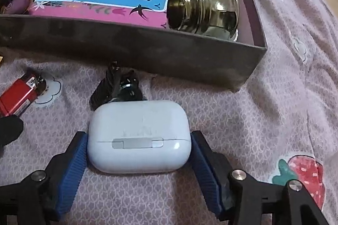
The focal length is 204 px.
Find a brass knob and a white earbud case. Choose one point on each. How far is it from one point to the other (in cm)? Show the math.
Brass knob: pixel (204, 10), depth ≈ 10.6 cm
White earbud case: pixel (139, 136), depth ≈ 10.5 cm
Difference in the image plane ≈ 7.8 cm
Depth difference = 10.6 − 10.5 = 0.1 cm
Straight-line distance = √(difference in the image plane² + depth difference²) = √(7.8² + 0.1²) = 7.8 cm
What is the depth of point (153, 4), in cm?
17.5
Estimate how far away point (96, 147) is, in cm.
10.3
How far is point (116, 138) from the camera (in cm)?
10.4
